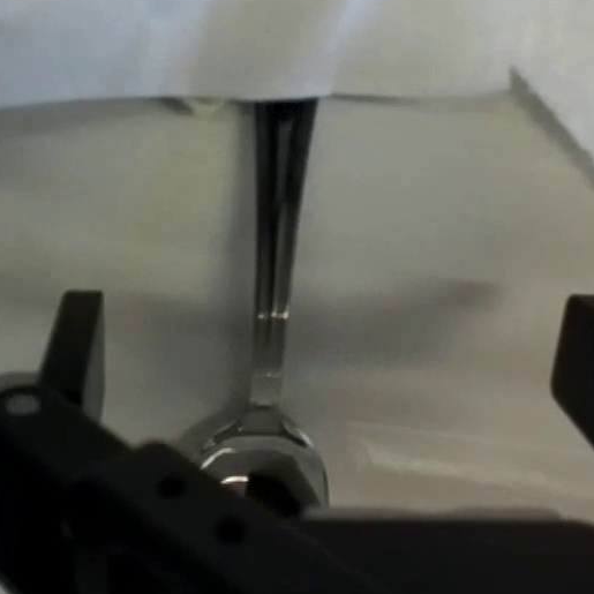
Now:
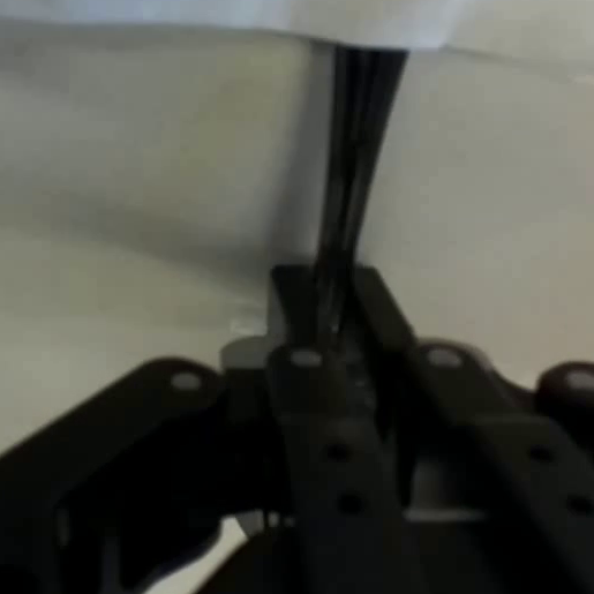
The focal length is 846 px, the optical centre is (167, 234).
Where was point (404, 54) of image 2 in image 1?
[309, 108]
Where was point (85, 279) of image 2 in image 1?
hidden
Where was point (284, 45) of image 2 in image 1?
[204, 116]
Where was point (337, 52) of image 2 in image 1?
[252, 115]
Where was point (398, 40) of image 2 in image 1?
[289, 92]
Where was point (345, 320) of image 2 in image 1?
moved
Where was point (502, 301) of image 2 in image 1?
[466, 334]
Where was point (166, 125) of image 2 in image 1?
[117, 203]
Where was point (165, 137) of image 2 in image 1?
[118, 215]
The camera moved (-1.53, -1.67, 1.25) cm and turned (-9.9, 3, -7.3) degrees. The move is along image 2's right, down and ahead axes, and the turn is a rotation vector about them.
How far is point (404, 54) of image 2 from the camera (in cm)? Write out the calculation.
Same point in image 1: (309, 108)
Lens distortion: small
Without the rotation = (309, 108) rotated by (9.9, -3, 7.3) degrees = (293, -28)
Shift in x = 293 − 404 = -111 px
Pixels from centre = 293 − 167 = 126 px
Depth = (focal length × move right − pixels from centre × move ahead) ÷ shift = (846 × (-1.53) − 126 × 1.25) ÷ (-111) = (-1294.38 − 157.5) ÷ (-111) = -1451.88 ÷ (-111) = 13.1 cm
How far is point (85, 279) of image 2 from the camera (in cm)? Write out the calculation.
Same point in image 1: hidden, so can't triangulate
Depth by eye ≈ 17.4 cm
